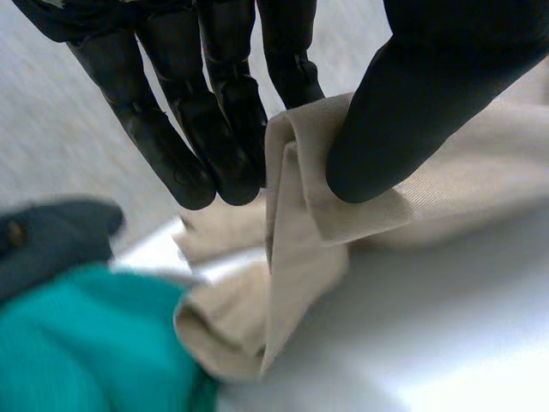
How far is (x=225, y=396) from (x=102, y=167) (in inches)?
18.01

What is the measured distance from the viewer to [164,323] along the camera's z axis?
24.2 centimetres

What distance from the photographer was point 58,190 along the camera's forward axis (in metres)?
0.525

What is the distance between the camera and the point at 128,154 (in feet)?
1.877

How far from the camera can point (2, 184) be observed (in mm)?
487

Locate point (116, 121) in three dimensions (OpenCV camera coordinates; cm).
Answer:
(-26.3, -14.5, 55.4)

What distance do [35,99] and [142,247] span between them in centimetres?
27.3

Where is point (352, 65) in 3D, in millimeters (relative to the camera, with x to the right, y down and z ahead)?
(185, -344, 806)

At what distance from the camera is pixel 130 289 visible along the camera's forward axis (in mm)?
266

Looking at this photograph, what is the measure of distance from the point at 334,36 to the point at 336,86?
109 mm

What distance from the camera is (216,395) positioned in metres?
0.228

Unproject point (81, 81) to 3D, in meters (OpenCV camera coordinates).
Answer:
(-0.302, -0.199, 0.521)

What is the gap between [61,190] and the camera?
0.527 metres

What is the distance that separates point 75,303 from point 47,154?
370 mm

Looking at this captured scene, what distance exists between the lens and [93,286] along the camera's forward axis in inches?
10.31

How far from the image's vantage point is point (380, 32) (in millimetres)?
835

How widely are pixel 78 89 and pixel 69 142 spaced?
0.083 m
